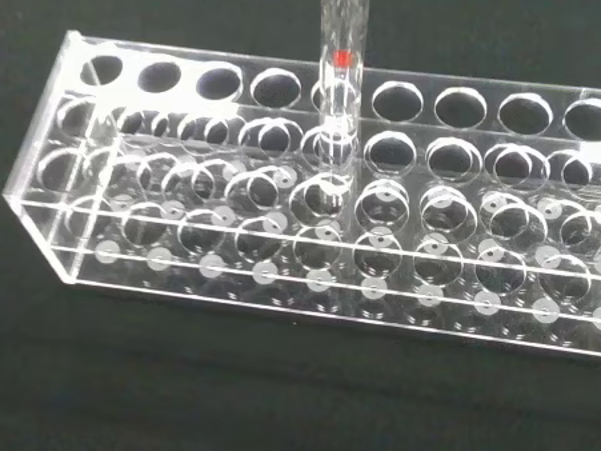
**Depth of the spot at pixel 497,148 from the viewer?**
31.3 cm

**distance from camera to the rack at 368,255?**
33.8 cm

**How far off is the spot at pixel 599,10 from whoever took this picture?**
42.8 cm

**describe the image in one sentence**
A clear plastic test tube rack with rows of holes sits on a dark surface, with a single glass tube with a red mark upright in it.

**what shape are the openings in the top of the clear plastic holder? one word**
round

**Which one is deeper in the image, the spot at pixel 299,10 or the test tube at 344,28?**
the spot at pixel 299,10

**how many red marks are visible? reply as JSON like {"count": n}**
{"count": 1}

